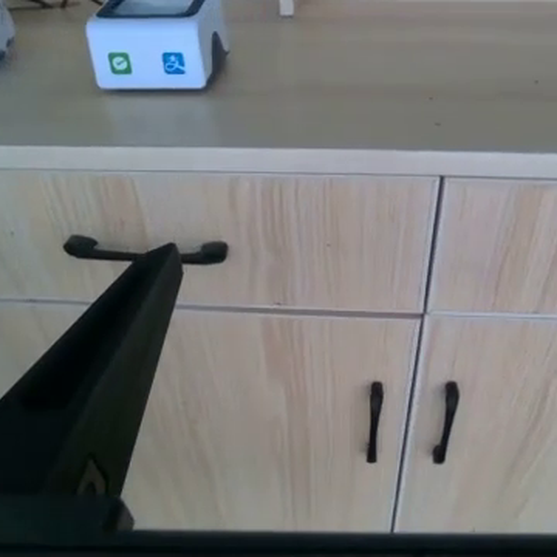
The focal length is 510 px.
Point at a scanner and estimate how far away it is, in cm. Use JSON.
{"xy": [153, 45], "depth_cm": 40.0}
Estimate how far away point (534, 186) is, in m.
0.348
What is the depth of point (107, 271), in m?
0.411
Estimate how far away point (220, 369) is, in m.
0.482
